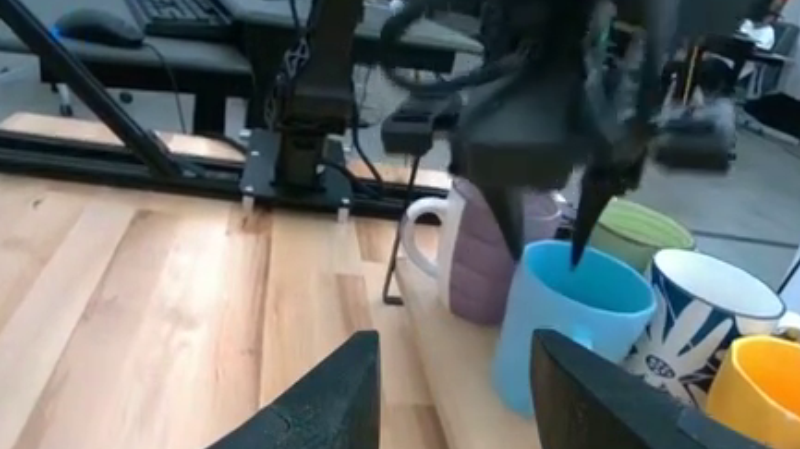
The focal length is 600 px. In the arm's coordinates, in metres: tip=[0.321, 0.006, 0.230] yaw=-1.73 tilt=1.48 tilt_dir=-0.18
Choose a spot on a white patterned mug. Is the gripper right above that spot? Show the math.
White patterned mug: at (715, 348)
Going straight down, the gripper lands: below the image
Error right in the image ~ 0.206 m
Error up in the image ~ 0.215 m
Image right, in the arm's axes = (cos(yaw), sin(yaw)) = (cos(-1.73), sin(-1.73)) = (-0.159, -0.987)
Image up, in the arm's axes = (-sin(yaw), cos(yaw)) = (0.987, -0.159)
Move = error right * image right + error up * image up = 0.206 * (-0.159, -0.987) + 0.215 * (0.987, -0.159) = (0.179, -0.238) m
Goal = tip + move = (0.321, 0.006) + (0.179, -0.238) = (0.500, -0.232) m
Length of the move = sqrt(0.179**2 + (-0.238)**2) = 0.298 m
Lined up (within 0.02 m)? 0.298 >= 0.02, so no
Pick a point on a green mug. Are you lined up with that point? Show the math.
Green mug: at (642, 235)
Going straight down, the gripper lands: below the image
Error right in the image ~ 0.184 m
Error up in the image ~ 0.315 m
Image right, in the arm's axes = (cos(yaw), sin(yaw)) = (cos(-1.73), sin(-1.73)) = (-0.159, -0.987)
Image up, in the arm's axes = (-sin(yaw), cos(yaw)) = (0.987, -0.159)
Move = error right * image right + error up * image up = 0.184 * (-0.159, -0.987) + 0.315 * (0.987, -0.159) = (0.282, -0.232) m
Goal = tip + move = (0.321, 0.006) + (0.282, -0.232) = (0.603, -0.226) m
Length of the move = sqrt(0.282**2 + (-0.232)**2) = 0.365 m
Lined up (within 0.02 m)? 0.365 >= 0.02, so no
